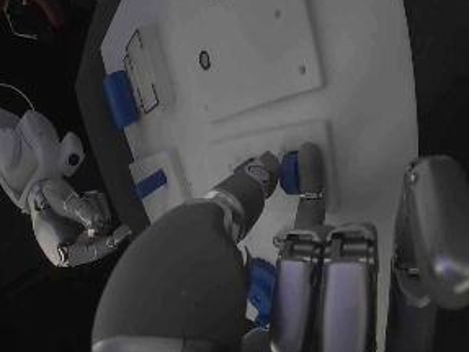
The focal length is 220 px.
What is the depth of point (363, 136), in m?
0.12
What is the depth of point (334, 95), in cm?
12.2
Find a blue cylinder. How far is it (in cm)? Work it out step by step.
Location: (120, 95)
Edges: (113, 74), (128, 124)
Apparent size = sqrt((128 - 113)**2 + (124 - 74)**2) = 52 px
Physical size ~ 5.9 cm
Depth = focal length * physical size / apparent size = 220 * 5.9 / 52 = 25.0 cm
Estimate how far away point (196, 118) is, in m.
0.20
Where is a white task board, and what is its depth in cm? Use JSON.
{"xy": [259, 38], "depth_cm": 12.5}
